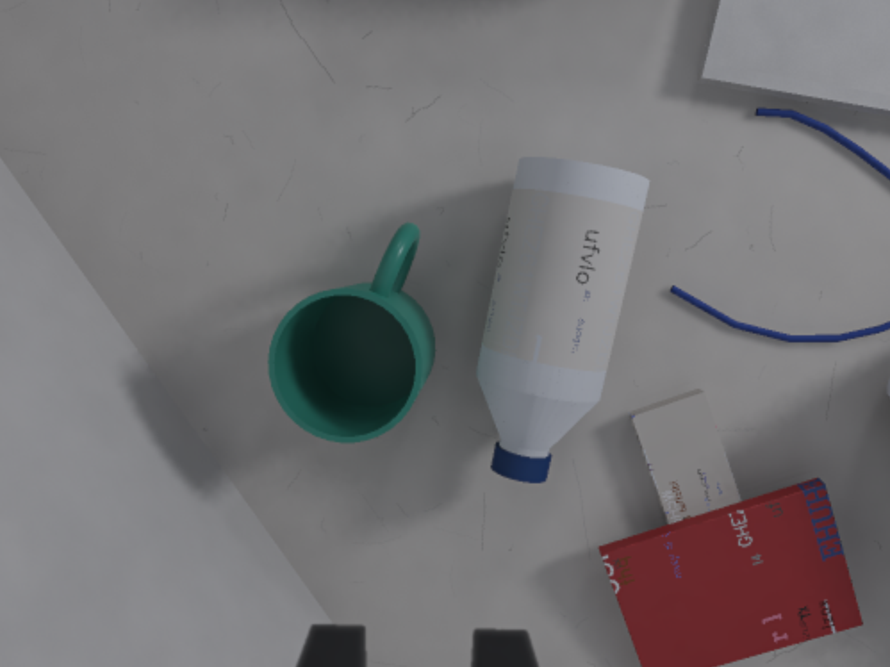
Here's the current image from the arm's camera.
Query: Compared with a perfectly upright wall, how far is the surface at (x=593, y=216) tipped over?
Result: 79°
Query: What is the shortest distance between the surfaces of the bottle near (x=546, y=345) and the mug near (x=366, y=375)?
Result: 2.5 cm
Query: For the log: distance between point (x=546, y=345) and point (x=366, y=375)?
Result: 11.7 cm
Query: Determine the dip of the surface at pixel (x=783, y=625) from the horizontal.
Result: 8°
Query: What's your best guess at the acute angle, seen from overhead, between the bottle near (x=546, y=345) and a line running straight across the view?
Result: 79°
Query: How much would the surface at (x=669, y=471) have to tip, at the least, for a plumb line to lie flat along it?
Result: 90°
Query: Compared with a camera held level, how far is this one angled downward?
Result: 83°
